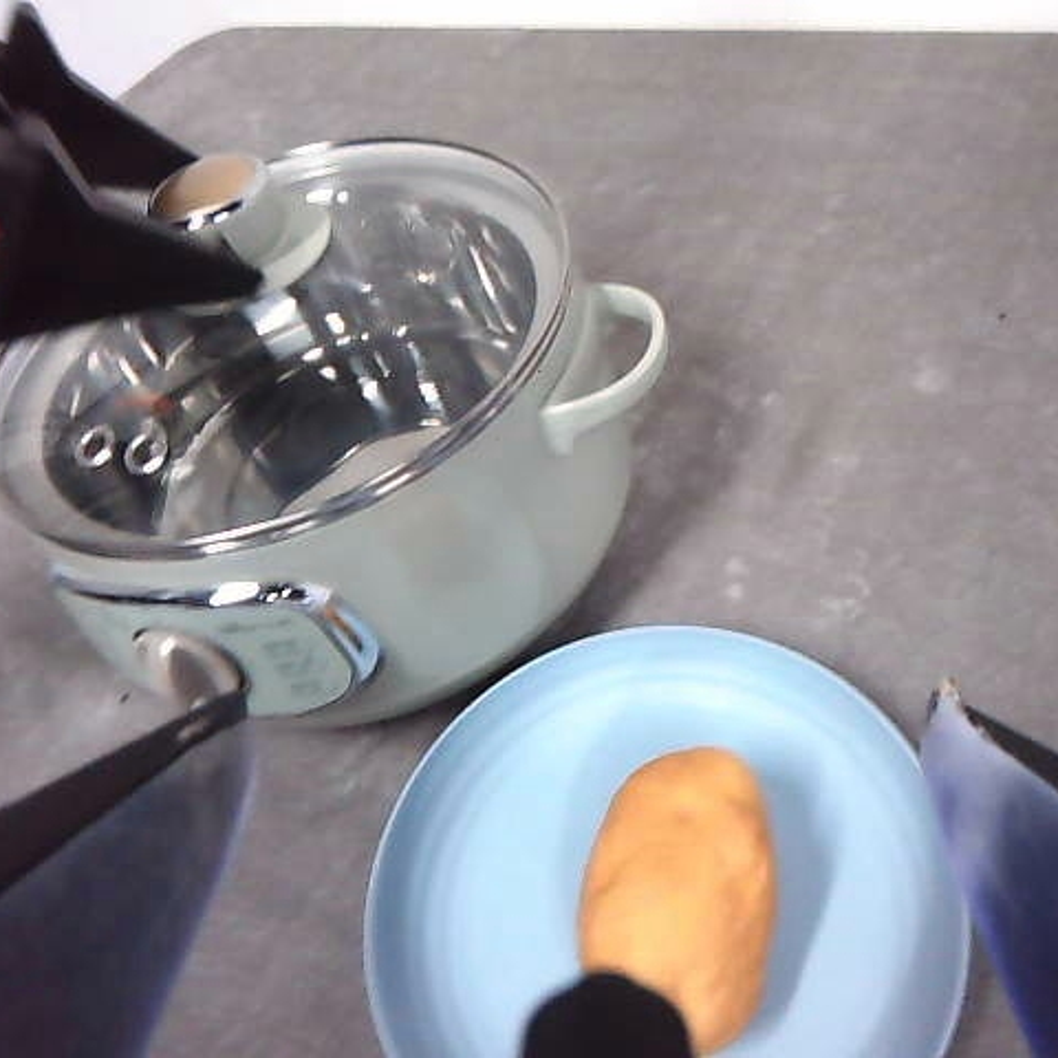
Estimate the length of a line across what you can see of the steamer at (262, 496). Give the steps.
Actual span ≈ 24.6 cm
Edge pixels: (103, 656), (557, 203)
Apparent span = √((557 - 103)² + (656 - 203)²) = 641 px
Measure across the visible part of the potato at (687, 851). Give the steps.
Actual span ≈ 7.6 cm
Edge pixels: (663, 996), (705, 748)
Apparent span = √((705 - 663)² + (996 - 748)²) = 252 px
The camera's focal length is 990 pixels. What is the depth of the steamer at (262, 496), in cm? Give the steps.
Depth = focal length × actual span / apparent span = 990 × 24.6 / 641 = 38.0 cm
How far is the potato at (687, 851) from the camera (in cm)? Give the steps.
Depth = focal length × actual span / apparent span = 990 × 7.6 / 252 = 29.9 cm
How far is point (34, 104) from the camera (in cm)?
34.8
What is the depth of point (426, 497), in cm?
33.3
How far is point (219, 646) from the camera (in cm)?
34.4
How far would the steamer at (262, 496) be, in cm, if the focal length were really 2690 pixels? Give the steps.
Depth = focal length × actual span / apparent span = 2690 × 24.6 / 641 = 103.2 cm
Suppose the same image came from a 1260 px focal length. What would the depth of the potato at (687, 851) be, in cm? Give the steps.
Depth = focal length × actual span / apparent span = 1260 × 7.6 / 252 = 38.0 cm
